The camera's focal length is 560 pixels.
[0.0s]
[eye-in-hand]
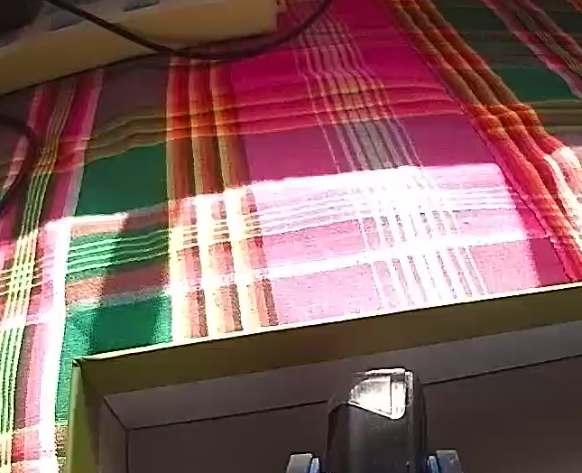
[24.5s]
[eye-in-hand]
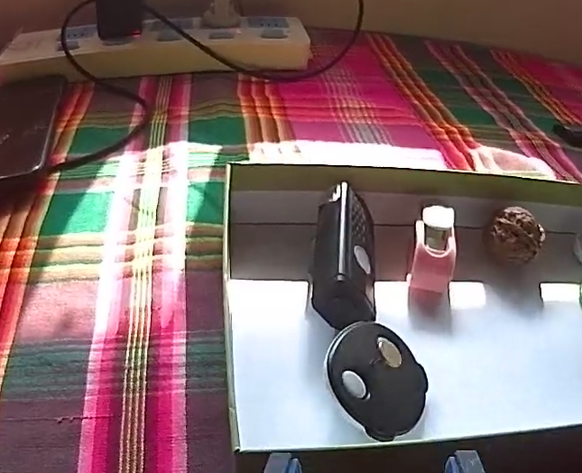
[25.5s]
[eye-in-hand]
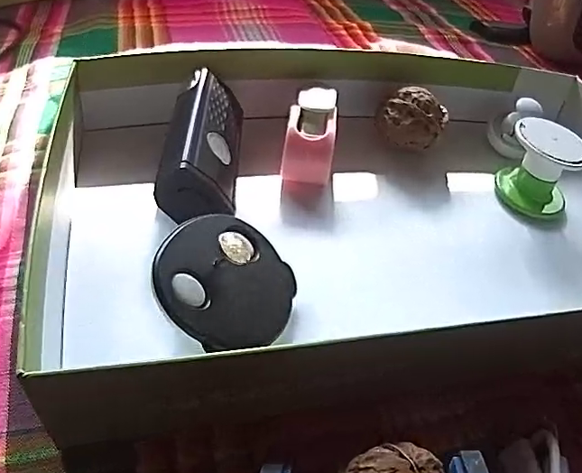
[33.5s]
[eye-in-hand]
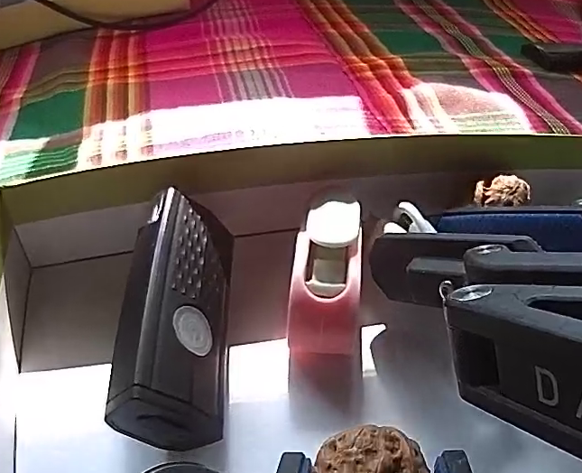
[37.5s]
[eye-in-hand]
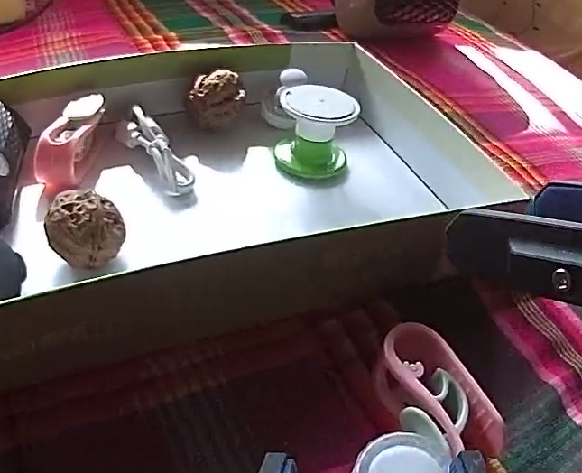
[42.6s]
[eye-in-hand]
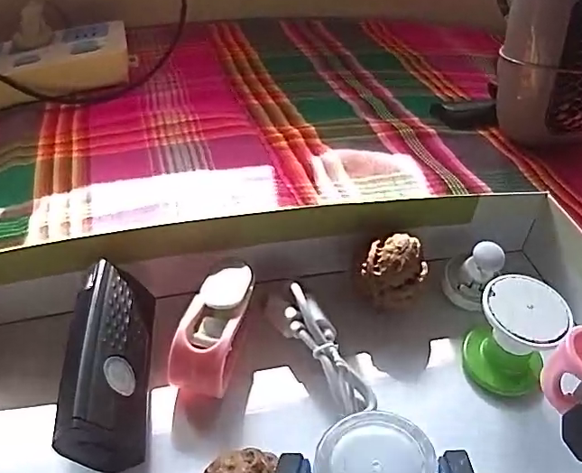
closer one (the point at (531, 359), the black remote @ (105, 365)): The black remote @ (105, 365).
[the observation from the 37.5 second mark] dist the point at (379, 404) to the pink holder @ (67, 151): 15.4 cm.
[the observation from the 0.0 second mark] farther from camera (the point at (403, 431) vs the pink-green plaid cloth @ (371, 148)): The pink-green plaid cloth @ (371, 148).
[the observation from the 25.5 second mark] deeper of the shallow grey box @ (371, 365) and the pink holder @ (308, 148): The pink holder.
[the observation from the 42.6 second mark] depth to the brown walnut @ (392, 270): 19.7 cm.
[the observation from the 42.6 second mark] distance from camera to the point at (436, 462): 11.1 cm.
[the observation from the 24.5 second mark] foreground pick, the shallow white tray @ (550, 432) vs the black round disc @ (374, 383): The shallow white tray.
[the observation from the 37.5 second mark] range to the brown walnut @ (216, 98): 24.9 cm.
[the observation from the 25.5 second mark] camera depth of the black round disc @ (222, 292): 14.8 cm.
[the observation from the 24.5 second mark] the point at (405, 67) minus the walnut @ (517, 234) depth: 23.3 cm.
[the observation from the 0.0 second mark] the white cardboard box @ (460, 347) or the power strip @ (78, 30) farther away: The power strip.
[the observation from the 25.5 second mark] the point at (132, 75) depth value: 21.5 cm.
